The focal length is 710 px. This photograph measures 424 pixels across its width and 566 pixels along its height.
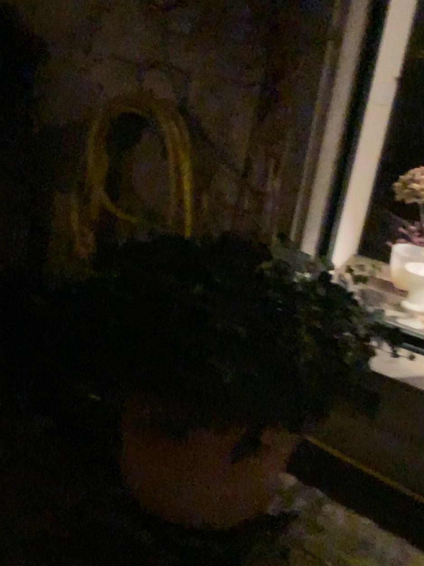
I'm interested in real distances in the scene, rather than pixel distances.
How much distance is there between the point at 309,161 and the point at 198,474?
0.91 metres

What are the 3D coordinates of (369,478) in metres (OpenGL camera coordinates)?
(0.46, -0.57, -2.08)

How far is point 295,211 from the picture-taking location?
2094 mm

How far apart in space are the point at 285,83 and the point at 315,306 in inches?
25.6

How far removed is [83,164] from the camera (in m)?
2.40

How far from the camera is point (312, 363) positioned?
5.09 ft

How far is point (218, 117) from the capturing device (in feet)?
6.65

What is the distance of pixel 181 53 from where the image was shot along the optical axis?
201 cm

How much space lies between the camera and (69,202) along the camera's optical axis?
248 cm

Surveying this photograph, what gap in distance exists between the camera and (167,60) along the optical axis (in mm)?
2034

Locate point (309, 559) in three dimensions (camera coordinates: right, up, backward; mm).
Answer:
(241, -685, -1761)

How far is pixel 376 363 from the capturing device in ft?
6.62

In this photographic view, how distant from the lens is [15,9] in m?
2.40

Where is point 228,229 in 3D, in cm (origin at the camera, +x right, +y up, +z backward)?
(5, 16, -213)
